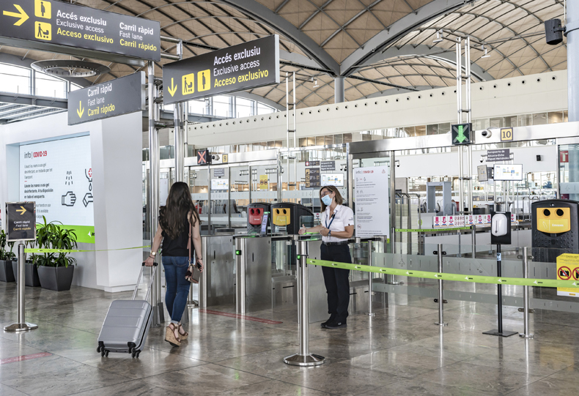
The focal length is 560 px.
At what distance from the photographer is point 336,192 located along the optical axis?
6.54m

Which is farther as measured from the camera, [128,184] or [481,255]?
[128,184]

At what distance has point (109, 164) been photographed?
917cm

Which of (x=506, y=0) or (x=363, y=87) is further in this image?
(x=363, y=87)

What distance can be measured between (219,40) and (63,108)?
35.0 feet

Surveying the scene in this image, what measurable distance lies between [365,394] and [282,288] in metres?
4.08

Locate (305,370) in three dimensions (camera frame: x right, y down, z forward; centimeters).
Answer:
(14, 142, 461)

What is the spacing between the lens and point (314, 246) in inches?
274

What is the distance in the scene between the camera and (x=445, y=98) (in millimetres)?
23047

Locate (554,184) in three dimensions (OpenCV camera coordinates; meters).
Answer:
(7.98, -0.42, 16.91)

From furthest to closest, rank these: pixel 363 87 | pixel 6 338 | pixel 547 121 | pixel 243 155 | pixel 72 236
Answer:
pixel 363 87 → pixel 547 121 → pixel 243 155 → pixel 72 236 → pixel 6 338

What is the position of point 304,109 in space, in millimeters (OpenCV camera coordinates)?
(744, -4393, 27797)

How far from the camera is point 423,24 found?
26281 millimetres

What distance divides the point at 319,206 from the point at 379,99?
1486cm

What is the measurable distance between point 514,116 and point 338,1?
30.0ft

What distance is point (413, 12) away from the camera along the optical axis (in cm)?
2448

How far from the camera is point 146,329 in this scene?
17.1 ft

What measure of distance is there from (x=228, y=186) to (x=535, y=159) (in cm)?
1076

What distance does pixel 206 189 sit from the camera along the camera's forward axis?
15867 millimetres

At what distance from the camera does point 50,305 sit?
26.0 feet

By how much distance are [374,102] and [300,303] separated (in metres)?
21.3

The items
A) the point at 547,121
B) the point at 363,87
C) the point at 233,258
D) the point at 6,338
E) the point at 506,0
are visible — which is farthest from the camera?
the point at 363,87

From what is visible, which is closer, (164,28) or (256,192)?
(256,192)
